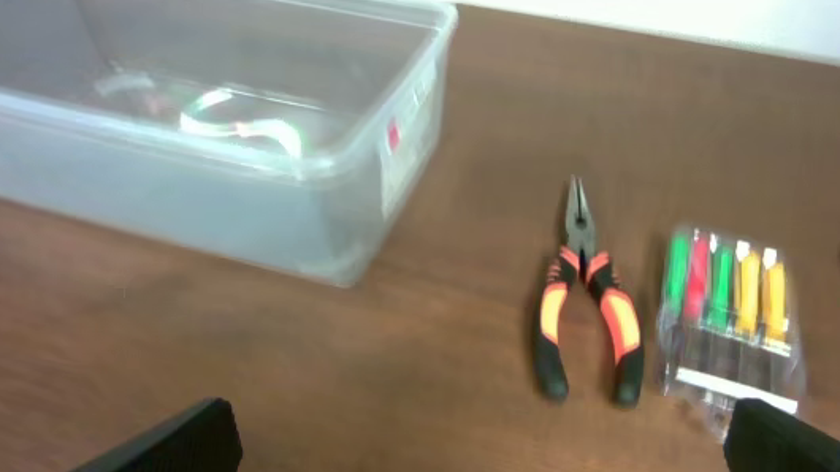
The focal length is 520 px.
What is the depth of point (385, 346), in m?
0.269
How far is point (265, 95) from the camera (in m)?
0.427
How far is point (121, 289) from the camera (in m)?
0.284
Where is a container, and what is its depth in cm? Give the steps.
Pixel: (729, 342)
Endpoints: (658, 338), (796, 320)
Size in pixels = sqrt((796 - 658)**2 + (338 - 320)**2) = 139 px
True size ~ 8.0 cm
Depth = focal length * true size / size in pixels = 520 * 8.0 / 139 = 29.9 cm
